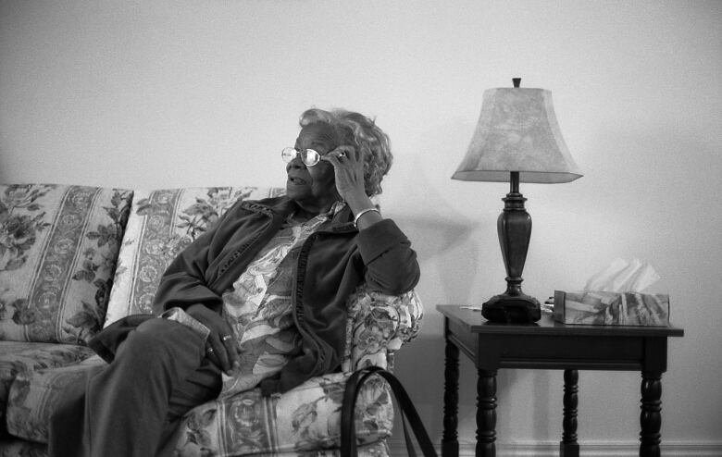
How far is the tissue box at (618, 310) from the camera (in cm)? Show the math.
Edge pixels: (552, 308), (669, 310)
Physical size ≈ 32.6 cm
Apparent size = √((669 - 552)² + (310 - 308)²) = 117 px
Focal length ≈ 620 px
Depth = focal length × physical size / apparent size = 620 × 32.6 / 117 = 172.8 cm
